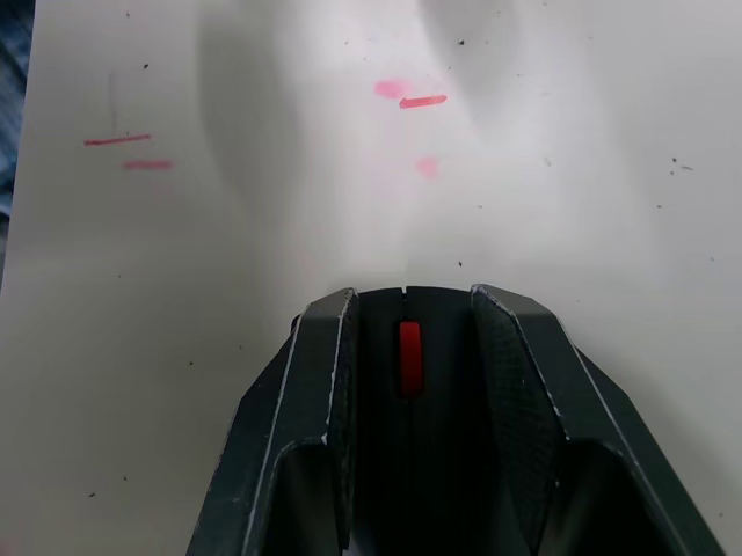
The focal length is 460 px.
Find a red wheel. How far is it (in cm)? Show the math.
Position in the image: (407, 352)
Edges: (409, 321), (412, 396)
Apparent size = sqrt((412 - 409)**2 + (396 - 321)**2) = 75 px
Actual size ~ 1.5 cm
Depth = focal length * actual size / apparent size = 460 * 1.5 / 75 = 9.2 cm
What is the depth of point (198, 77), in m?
0.14
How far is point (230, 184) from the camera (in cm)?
12.8
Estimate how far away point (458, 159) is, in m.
0.13
